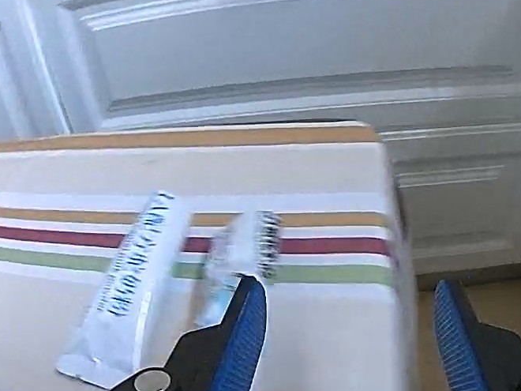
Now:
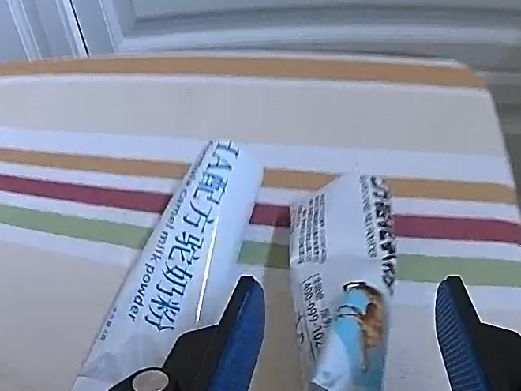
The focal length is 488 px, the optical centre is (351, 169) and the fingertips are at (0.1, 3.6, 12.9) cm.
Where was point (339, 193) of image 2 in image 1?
[241, 224]
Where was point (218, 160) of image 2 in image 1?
[158, 204]
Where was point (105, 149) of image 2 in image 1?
[78, 205]
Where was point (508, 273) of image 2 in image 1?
[374, 274]
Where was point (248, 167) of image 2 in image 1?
[177, 210]
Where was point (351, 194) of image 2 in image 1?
[249, 224]
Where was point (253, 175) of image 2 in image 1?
[184, 218]
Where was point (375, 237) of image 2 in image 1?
[259, 250]
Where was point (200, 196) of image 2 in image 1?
[142, 229]
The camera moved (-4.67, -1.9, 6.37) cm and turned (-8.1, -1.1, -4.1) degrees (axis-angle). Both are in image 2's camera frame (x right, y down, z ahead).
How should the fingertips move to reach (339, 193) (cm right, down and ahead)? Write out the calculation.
In image 1: (241, 224)
Lens distortion: small
With the camera's turn undone = (241, 224) rotated by (8.1, 1.1, 4.1) degrees = (250, 147)
Parallax in x = 250 - 339 = -89 px
Pixels from centre = 250 - 351 = -101 px
Depth = (focal length · move right - pixels from centre · move ahead) / parallax = (488 · (-4.67) - (-101) · 6.37) / (-89) = (-2278.96 - (-643.37)) / (-89) = -1635.59 / (-89) = 18.4 cm
Right of the camera = (x - centre x) · depth / focal length = (339 - 351) · 18.4 / 488 = -0.5 cm
Down from the camera = (y - centre y) · depth / focal length = (193 - 169) · 18.4 / 488 = 0.9 cm
From the fingertips = (right, down, depth) - fingertips = (-0.5, 0.9, 18.4) - (0.1, 3.6, 12.9) = (-0.6, -2.7, 5.5) cm
Between the fingers? no
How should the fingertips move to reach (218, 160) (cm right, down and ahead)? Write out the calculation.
In image 1: (158, 204)
Lens distortion: too large to triangulate
Depth by eye ≈ 17.2 cm
Right of the camera = (x - centre x) · depth / focal length = (218 - 351) · 17.2 / 488 = -4.7 cm
Down from the camera = (y - centre y) · depth / focal length = (160 - 169) · 17.2 / 488 = -0.3 cm
From the fingertips = (right, down, depth) - fingertips = (-4.7, -0.3, 17.2) - (0.1, 3.6, 12.9) = (-4.8, -3.9, 4.3) cm
Between the fingers? no
